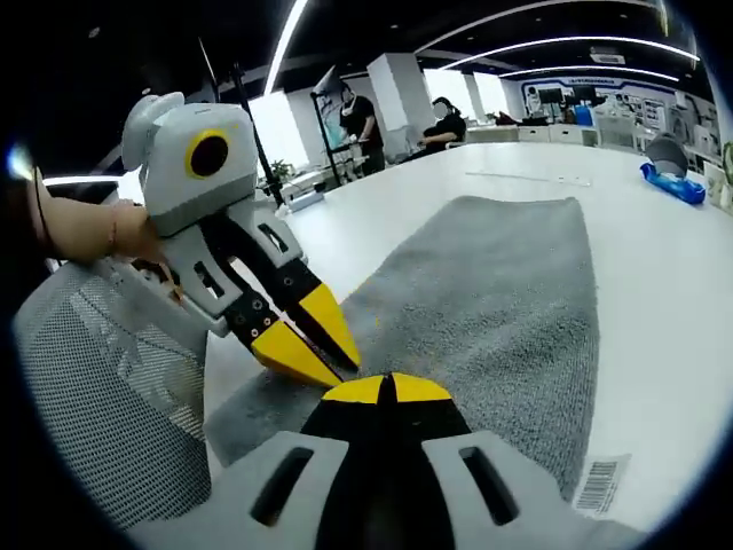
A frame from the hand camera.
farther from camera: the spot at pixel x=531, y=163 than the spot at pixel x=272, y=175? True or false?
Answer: false
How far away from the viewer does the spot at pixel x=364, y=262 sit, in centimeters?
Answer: 26.7
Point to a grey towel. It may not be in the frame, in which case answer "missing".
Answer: x=504, y=287
